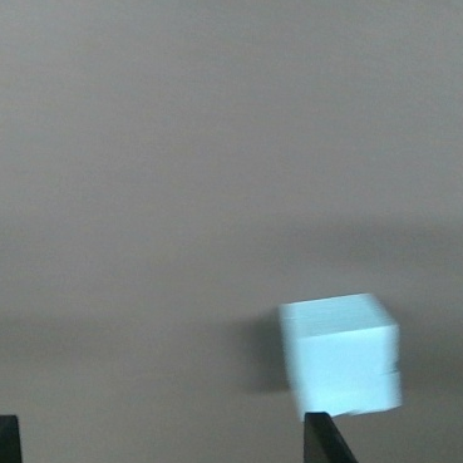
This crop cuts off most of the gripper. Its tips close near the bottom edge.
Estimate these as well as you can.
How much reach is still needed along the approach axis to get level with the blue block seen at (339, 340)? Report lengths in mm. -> Approx. 140 millimetres.
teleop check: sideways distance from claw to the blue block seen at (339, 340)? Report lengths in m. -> Around 0.100 metres to the right.
